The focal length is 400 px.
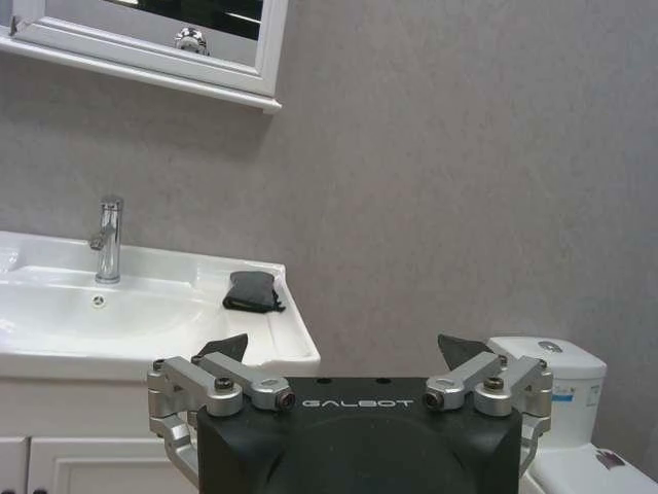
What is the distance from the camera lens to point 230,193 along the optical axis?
0.958 metres

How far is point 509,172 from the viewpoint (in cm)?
112.4

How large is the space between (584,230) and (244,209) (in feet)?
3.387

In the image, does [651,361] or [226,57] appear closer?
[226,57]

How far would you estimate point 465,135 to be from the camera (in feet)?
3.501

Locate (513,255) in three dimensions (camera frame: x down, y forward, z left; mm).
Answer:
(18, 1189, -570)

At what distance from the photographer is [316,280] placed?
1.062m

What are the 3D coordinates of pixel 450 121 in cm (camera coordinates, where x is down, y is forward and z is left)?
(-33.7, 104.9, -33.7)

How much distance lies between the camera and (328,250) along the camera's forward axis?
3.446 ft

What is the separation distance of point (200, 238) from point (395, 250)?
1.672 feet

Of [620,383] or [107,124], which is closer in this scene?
[107,124]

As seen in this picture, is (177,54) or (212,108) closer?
(177,54)

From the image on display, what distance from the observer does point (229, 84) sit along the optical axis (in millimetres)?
804

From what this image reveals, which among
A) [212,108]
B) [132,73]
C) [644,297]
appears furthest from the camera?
[644,297]

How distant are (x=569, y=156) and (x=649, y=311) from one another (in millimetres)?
668

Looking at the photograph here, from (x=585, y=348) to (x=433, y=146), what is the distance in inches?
35.35

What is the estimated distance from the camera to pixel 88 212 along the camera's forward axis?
89.3cm

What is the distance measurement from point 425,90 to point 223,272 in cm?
68.0

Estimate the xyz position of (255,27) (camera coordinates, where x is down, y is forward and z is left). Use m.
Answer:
(-0.459, 0.819, 0.139)

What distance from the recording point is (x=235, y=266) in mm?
977

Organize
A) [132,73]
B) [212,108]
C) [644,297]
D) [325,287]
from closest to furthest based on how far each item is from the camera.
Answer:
[132,73] < [212,108] < [325,287] < [644,297]

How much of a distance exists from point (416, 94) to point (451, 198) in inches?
11.51

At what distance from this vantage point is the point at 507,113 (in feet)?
3.550
